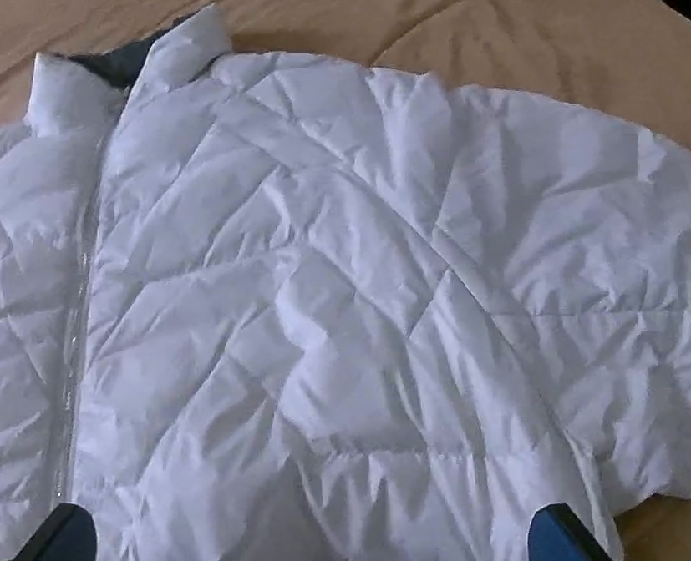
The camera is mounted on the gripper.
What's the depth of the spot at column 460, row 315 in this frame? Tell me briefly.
Maybe 246 mm.
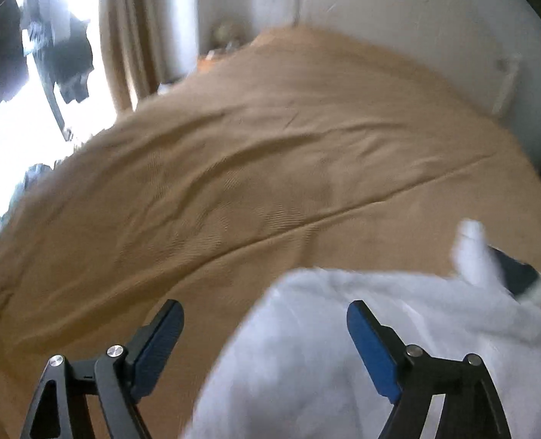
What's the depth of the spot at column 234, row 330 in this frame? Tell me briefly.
Maybe 157 mm.
